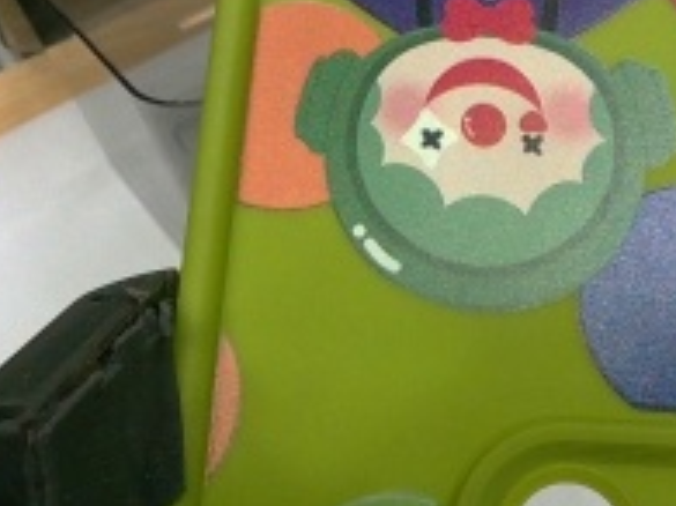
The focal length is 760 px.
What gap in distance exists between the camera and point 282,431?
0.083 metres

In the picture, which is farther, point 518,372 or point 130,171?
point 130,171

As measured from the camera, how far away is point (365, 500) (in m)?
0.080

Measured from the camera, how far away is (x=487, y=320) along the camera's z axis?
0.272 ft

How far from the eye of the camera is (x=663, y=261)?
8.2 centimetres

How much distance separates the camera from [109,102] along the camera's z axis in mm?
214

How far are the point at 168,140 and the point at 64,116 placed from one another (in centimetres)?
20.4

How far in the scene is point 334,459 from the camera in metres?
0.082

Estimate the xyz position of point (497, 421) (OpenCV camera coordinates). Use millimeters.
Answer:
(18, 18, 80)

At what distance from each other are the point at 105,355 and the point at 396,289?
31mm

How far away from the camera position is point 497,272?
0.276 feet

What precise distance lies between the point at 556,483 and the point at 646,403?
0.013m

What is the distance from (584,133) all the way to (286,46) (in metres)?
0.038

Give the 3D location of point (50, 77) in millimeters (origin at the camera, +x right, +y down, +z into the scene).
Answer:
(-145, -89, 403)

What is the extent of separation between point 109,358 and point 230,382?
0.016 m

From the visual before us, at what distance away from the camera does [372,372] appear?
83 mm

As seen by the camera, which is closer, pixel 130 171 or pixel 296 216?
pixel 296 216

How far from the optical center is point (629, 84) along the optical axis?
0.088 metres

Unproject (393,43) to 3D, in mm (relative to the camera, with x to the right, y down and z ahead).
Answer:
(7, -25, 93)

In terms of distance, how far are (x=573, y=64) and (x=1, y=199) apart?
0.287m

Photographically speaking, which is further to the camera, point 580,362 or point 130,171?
point 130,171
